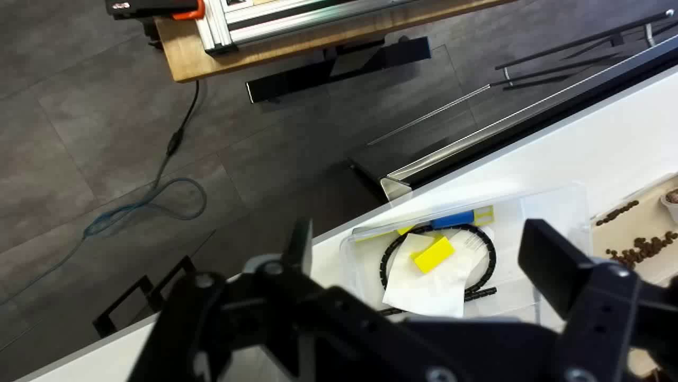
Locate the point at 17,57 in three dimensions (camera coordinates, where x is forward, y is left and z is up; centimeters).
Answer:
(132.4, 110.6, 46.3)

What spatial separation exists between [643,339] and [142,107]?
1549mm

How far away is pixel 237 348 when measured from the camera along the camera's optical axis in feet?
0.377

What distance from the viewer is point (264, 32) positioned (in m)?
0.540

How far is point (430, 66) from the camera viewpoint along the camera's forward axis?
1.425 meters

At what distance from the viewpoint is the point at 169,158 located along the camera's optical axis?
1.431 m

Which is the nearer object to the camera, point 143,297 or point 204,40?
point 204,40

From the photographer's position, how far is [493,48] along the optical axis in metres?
1.430

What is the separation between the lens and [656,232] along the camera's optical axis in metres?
0.649

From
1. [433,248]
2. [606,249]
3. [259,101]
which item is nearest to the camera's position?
[433,248]

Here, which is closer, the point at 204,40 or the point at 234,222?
the point at 204,40

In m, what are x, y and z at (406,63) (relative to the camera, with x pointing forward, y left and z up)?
(1.324, -0.218, 0.442)

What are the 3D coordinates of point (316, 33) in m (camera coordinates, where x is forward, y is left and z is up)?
(0.579, 0.038, 0.238)

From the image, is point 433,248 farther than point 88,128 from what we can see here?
No

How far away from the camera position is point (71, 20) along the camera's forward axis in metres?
1.317

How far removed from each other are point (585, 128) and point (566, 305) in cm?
59.1

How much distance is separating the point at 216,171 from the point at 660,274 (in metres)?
1.298

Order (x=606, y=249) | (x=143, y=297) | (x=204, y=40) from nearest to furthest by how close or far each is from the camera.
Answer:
1. (x=204, y=40)
2. (x=606, y=249)
3. (x=143, y=297)

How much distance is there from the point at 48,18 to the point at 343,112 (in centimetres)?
104.1

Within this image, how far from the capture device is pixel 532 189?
2.039ft

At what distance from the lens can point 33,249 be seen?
4.757ft

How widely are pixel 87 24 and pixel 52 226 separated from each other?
0.735m

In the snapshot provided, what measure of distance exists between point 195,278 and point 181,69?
1.727ft
